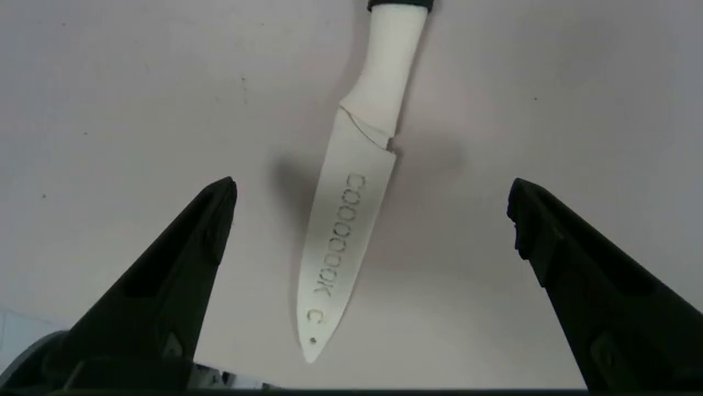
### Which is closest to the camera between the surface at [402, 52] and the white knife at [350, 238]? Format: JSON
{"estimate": "surface at [402, 52]"}

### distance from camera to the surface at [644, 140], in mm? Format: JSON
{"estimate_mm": 163}

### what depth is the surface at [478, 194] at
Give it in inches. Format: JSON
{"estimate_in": 6.8}

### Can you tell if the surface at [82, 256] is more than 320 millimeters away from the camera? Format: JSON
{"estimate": false}

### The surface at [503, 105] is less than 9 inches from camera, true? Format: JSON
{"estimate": true}

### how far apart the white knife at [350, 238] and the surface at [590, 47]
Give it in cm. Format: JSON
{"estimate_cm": 13.4}

